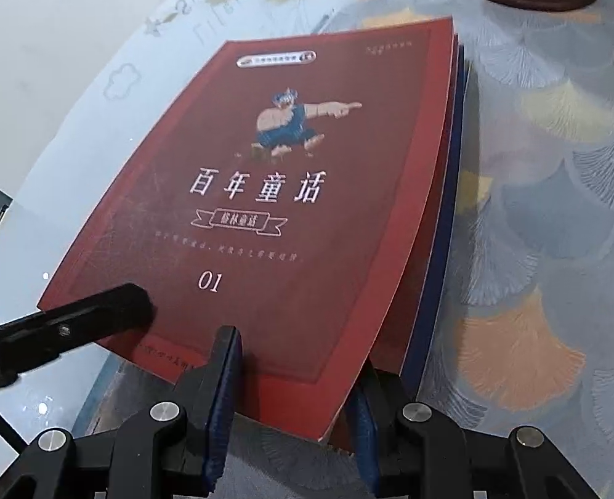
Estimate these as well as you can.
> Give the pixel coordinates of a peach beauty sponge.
I don't see a peach beauty sponge.
> Please compare pixel x=140, y=106 and pixel x=66, y=498 and say which is nearer to the camera. Reply in plain English.
Looking at pixel x=140, y=106 and pixel x=66, y=498, what sits nearer the lens is pixel x=66, y=498.
> What is the distance between the camera and pixel x=533, y=229? Reply in plain English.
The distance from the camera to pixel x=533, y=229 is 14.7 cm.
> Give the pixel coordinates of a dark red book.
x=281, y=207
